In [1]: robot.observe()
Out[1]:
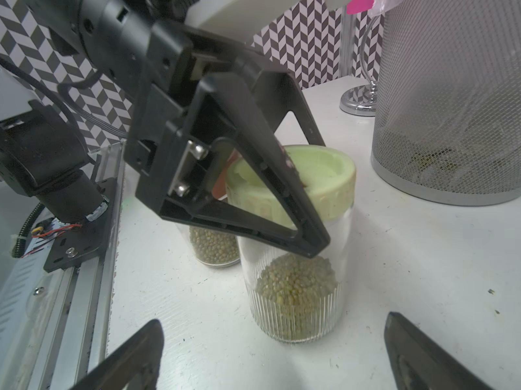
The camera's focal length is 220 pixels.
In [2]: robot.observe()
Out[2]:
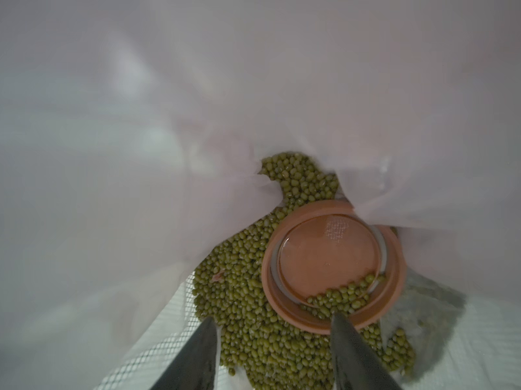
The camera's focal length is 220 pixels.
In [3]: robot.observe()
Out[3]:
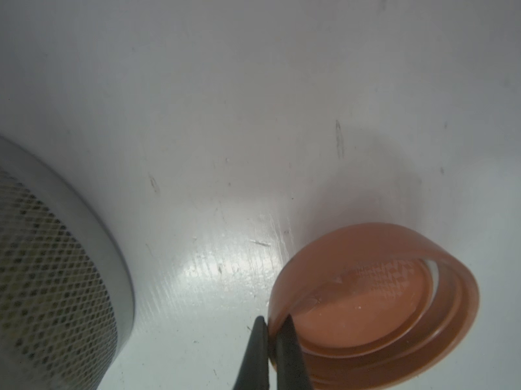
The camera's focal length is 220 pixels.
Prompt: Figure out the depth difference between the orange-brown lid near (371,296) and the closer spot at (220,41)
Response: 0.020 m.

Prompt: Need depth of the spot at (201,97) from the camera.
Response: 0.101 m.

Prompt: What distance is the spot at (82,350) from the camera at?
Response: 0.106 m.

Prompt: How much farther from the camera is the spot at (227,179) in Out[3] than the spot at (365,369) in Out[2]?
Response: 0.050 m.

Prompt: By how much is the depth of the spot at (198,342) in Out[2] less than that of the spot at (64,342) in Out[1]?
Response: 0.121 m.

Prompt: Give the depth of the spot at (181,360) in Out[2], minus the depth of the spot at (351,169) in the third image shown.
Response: -0.039 m.

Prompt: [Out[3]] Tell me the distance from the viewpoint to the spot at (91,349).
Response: 0.110 m.

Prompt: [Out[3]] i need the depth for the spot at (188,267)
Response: 0.130 m.

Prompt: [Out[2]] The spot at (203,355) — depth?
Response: 0.077 m.

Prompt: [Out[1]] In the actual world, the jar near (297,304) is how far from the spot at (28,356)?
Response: 0.252 m.

